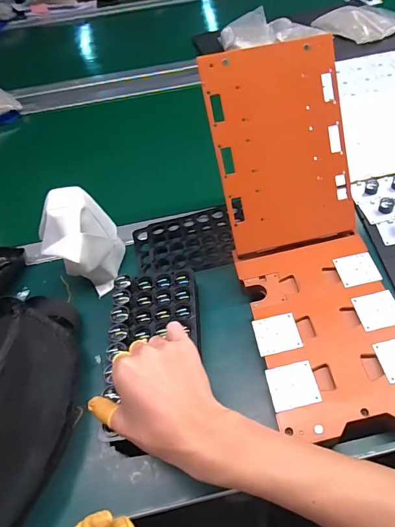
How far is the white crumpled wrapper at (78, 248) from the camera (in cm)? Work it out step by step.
Opposite edges: (43, 204), (120, 266)
Real size ≈ 12.8 cm
Size in pixels = sqrt((120 - 43)^2 + (266 - 204)^2) = 99 px
Focal length ≈ 380 px
Distance = focal length * real size / size in pixels = 380 * 12.8 / 99 = 49.1 cm
